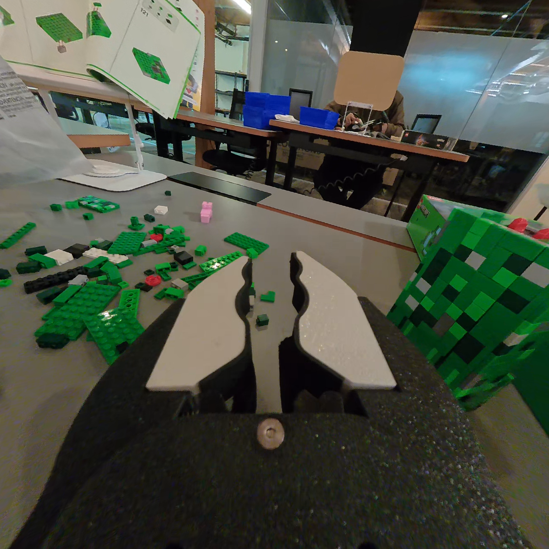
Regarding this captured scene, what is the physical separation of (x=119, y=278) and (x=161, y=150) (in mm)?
2328

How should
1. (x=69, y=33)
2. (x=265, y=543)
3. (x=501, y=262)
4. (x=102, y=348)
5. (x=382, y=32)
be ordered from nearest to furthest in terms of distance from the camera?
(x=265, y=543)
(x=501, y=262)
(x=102, y=348)
(x=69, y=33)
(x=382, y=32)

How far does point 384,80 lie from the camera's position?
1266 mm

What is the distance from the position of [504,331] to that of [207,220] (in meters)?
0.39

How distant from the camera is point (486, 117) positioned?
108.73 inches

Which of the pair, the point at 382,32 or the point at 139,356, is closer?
the point at 139,356

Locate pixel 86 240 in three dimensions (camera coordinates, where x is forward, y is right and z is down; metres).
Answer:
(0.307, -0.250, -0.045)

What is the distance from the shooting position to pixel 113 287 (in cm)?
23.3

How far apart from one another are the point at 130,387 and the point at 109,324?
165mm

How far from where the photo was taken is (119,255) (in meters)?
0.28

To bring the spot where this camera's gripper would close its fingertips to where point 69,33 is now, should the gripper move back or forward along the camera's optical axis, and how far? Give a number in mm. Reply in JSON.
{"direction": "forward", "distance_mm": 250}

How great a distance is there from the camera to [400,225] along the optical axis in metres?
0.54

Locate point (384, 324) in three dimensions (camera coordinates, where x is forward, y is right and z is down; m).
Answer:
(0.082, 0.039, 0.018)

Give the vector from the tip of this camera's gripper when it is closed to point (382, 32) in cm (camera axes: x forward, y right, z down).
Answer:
(100.0, 53.6, -119.4)

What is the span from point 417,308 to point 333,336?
0.399 feet

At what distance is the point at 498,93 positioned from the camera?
262.9 cm

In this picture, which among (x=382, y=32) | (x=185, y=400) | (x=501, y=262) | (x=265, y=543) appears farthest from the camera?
(x=382, y=32)

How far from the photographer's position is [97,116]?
286.5 centimetres

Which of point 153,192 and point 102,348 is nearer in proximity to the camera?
point 102,348

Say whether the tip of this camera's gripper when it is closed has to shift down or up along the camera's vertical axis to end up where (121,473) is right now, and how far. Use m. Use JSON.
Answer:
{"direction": "down", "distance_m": 0.048}

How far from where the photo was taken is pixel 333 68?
318.9 centimetres

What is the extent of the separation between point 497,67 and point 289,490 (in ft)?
13.81

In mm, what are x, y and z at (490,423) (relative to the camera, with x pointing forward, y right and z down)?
(183, 172, 118)

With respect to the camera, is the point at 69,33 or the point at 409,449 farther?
the point at 69,33

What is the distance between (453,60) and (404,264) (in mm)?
3811

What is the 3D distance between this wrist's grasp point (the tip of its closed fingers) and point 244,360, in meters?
0.08

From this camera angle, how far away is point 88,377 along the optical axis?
0.17 m
